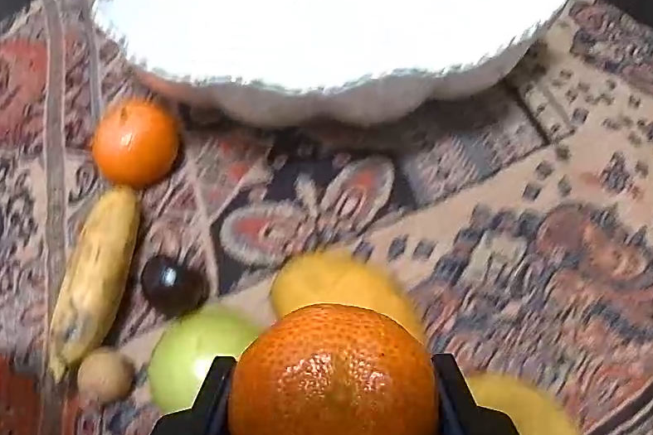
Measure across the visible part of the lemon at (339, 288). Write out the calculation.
Real span ~ 5.4 cm
Edges: (276, 277), (410, 301)
Span in pixels = sqrt((410 - 276)**2 + (301 - 277)**2) = 136 px
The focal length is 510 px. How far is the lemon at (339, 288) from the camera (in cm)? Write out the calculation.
Distance from the camera = focal length * real span / span in pixels = 510 * 5.4 / 136 = 20.2 cm
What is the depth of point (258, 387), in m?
0.094
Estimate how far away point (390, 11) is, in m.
0.322
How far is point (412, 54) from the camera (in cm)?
29.5
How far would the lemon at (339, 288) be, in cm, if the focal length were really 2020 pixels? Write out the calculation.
Distance from the camera = focal length * real span / span in pixels = 2020 * 5.4 / 136 = 80.2 cm
